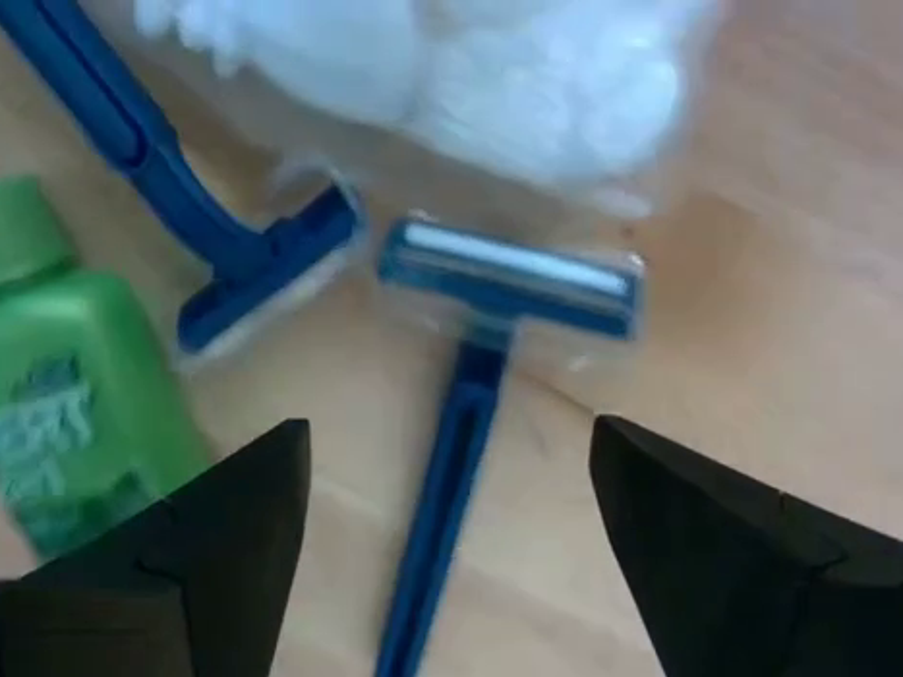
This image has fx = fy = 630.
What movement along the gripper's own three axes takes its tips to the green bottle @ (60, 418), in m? Left 0.066 metres; up 0.010 metres; back 0.006 metres
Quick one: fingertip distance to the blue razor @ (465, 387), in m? 0.015 metres
